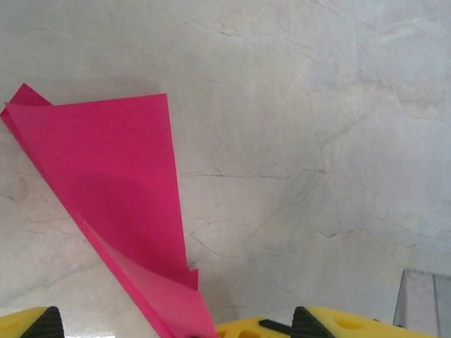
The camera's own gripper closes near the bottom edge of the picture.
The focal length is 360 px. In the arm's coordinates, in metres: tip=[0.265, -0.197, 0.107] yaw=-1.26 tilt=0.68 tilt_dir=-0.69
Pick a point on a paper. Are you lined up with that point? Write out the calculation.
Paper: at (116, 199)
Where the gripper would land if lowered straight down: (65, 248)
Error right in the picture ≈ 0.026 m
Error up in the picture ≈ 0.021 m
Picture right, in the arm's axes = (cos(yaw), sin(yaw)) = (cos(-1.26), sin(-1.26)) = (0.306, -0.952)
Picture up, in the arm's axes = (-sin(yaw), cos(yaw)) = (0.952, 0.306)
Move = error right × picture right + error up × picture up = 0.026 × (0.306, -0.952) + 0.021 × (0.952, 0.306) = (0.028, -0.018) m
Goal = tip + move = (0.265, -0.197) + (0.028, -0.018) = (0.293, -0.215) m
Length of the move = √(0.028² + (-0.018)²) = 0.033 m
Lined up (within 0.02 m)? 0.033 ≥ 0.02, so no
